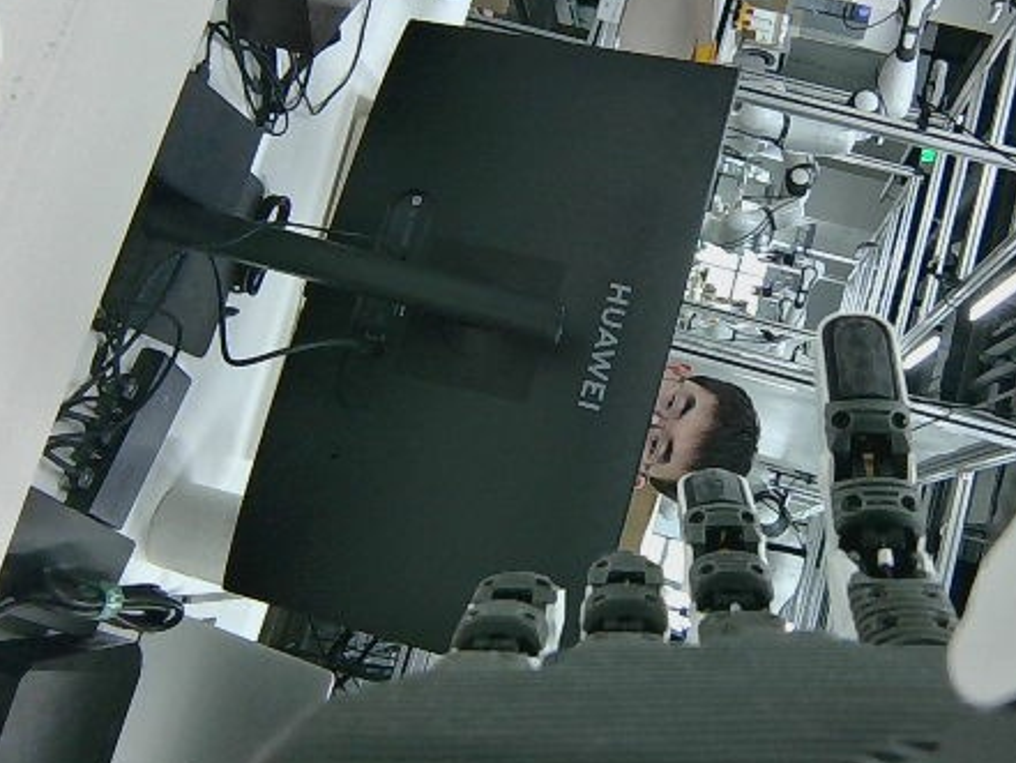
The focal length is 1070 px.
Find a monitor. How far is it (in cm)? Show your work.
Position in the image: (452, 455)
Endpoints: (397, 640), (563, 43)
Size in pixels = sqrt((563 - 397)^2 + (640 - 43)^2) = 620 px
True size ≈ 50.9 cm
Distance = focal length * true size / size in pixels = 1070 * 50.9 / 620 = 87.8 cm
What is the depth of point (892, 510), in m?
0.21
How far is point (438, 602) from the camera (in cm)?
82.0
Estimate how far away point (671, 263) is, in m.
0.85
